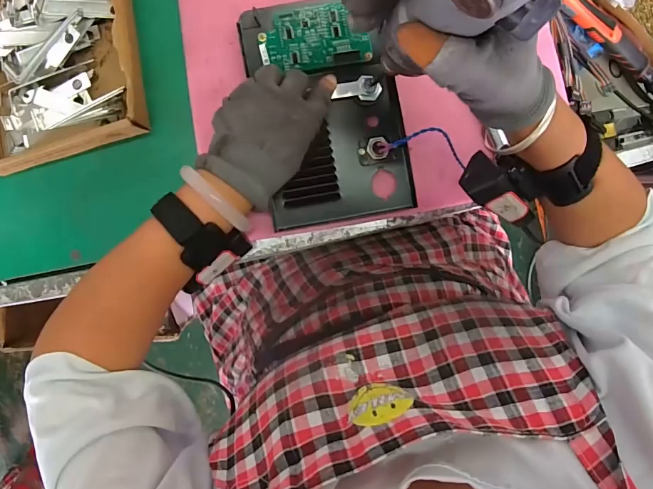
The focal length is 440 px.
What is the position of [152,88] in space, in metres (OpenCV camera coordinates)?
(-0.159, -0.141, 0.359)

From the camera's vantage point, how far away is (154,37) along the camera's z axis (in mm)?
353

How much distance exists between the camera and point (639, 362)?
0.583 feet

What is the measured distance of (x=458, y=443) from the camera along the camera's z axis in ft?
0.743

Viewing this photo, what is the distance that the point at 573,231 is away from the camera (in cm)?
29.2

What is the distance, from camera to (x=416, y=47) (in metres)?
0.170

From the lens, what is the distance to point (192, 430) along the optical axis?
0.316m

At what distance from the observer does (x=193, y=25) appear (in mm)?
357

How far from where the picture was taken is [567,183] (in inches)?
10.00

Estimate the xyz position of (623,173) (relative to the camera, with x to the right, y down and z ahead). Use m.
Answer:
(0.211, -0.044, 0.256)

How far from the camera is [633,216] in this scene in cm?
26.6

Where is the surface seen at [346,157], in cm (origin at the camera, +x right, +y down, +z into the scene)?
(1.7, -7.6, 37.7)
